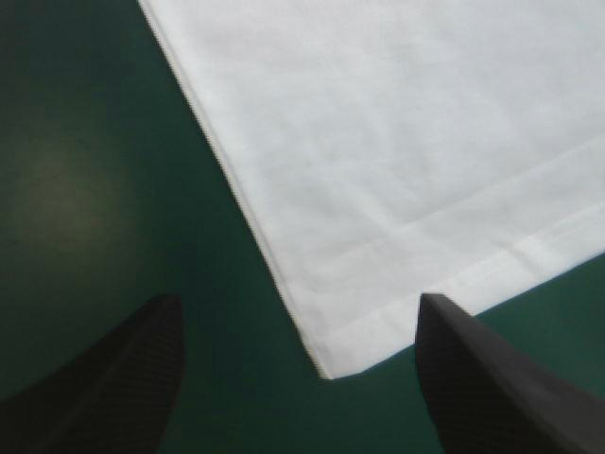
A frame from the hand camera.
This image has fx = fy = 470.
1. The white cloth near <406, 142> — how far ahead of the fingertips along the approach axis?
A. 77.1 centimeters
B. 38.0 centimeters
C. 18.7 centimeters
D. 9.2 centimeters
D. 9.2 centimeters
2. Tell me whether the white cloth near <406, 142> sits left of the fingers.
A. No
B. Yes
A. No
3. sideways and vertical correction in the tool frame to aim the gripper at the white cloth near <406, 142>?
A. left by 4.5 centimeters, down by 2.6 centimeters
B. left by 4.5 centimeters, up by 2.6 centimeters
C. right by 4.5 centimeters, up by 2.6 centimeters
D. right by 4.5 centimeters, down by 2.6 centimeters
C. right by 4.5 centimeters, up by 2.6 centimeters
